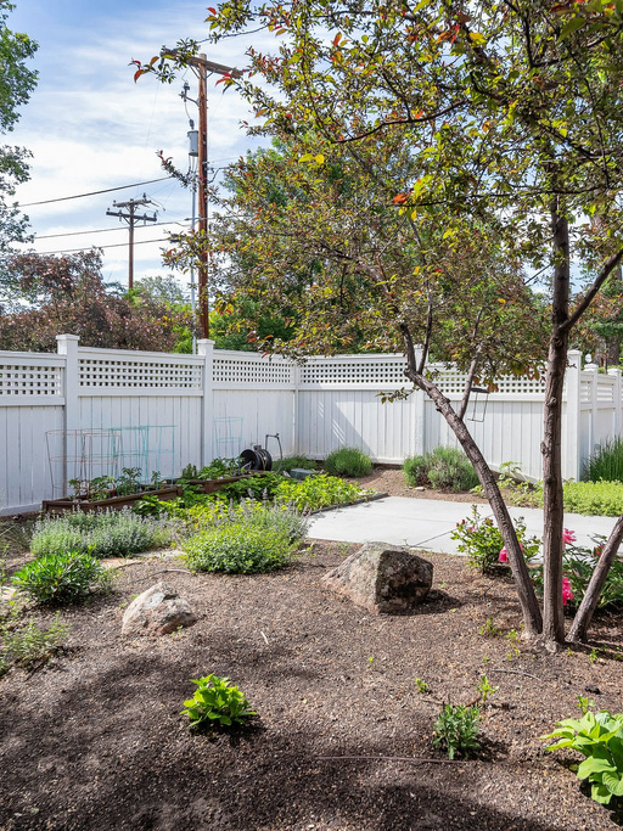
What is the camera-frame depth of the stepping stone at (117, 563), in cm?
494.9
